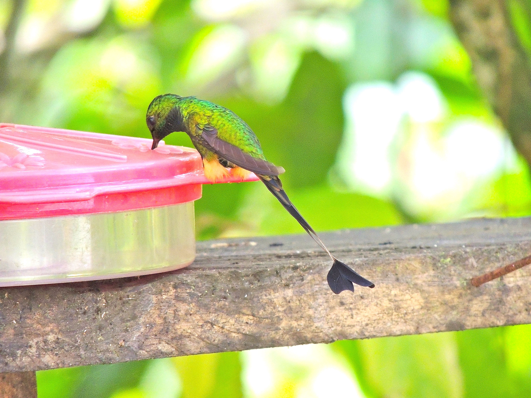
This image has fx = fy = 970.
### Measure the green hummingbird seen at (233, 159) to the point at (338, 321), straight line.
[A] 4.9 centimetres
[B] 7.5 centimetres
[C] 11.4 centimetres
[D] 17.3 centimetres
[B] 7.5 centimetres

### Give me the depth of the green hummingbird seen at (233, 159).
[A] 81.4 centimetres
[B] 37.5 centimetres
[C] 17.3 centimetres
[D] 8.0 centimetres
[B] 37.5 centimetres

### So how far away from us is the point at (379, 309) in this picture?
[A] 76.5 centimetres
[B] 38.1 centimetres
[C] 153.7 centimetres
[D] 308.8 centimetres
[B] 38.1 centimetres

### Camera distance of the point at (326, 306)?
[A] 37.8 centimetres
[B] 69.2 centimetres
[A] 37.8 centimetres

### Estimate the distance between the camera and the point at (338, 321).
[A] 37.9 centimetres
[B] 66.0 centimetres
[A] 37.9 centimetres

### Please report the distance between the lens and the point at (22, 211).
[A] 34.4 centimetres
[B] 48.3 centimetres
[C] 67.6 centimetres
[A] 34.4 centimetres

